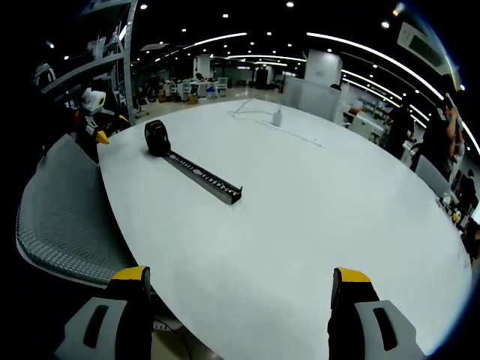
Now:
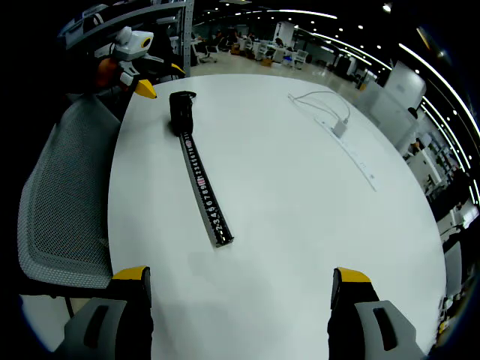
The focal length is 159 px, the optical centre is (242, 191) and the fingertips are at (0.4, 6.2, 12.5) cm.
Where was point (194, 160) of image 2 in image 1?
[184, 163]
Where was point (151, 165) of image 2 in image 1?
[146, 178]
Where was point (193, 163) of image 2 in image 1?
[183, 165]
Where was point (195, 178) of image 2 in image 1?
[191, 171]
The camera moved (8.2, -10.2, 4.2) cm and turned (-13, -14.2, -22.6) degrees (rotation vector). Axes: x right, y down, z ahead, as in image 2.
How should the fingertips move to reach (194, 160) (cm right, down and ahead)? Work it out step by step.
Match in image 1: (184, 163)
Lens distortion: small
Without the rotation = (184, 163) rotated by (13, 14.2, 22.6) degrees = (245, 113)
Disparity in x = 245 - 194 = 51 px
Pixels from centre = 245 - 242 = 3 px
Depth = (focal length · move right - pixels from centre · move ahead) / disparity = (159 · 8.2 - 3 · 4.2) / 51 = (1303.8 - 12.6) / 51 = 1291.2 / 51 = 25.3 cm
Right of the camera ≈ -7.9 cm
Down from the camera ≈ -5.2 cm
Offset = (right, down, depth) - fingertips = (-7.9, -5.2, 25.3) - (0.4, 6.2, 12.5) = (-8.3, -11.4, 12.8) cm
Between the fingers? no
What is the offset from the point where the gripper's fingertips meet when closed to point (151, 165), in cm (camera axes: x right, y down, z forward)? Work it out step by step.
Match in image 1: (146, 178)
Lens distortion: large, but it mostly cancels out here
Without the rotation = (146, 178) rotated by (13, 14.2, 22.6) degrees = (207, 117)
Disparity in x = 207 - 151 = 56 px
Pixels from centre = 207 - 242 = -35 px
Depth = (focal length · move right - pixels from centre · move ahead) / disparity = (159 · 8.2 - (-35) · 4.2) / 56 = (1303.8 - (-147)) / 56 = 1450.8 / 56 = 25.9 cm
Right of the camera ≈ -16.8 cm
Down from the camera ≈ -4.9 cm
Offset = (right, down, depth) - fingertips = (-16.8, -4.9, 25.9) - (0.4, 6.2, 12.5) = (-17.2, -11.1, 13.4) cm
Between the fingers? no
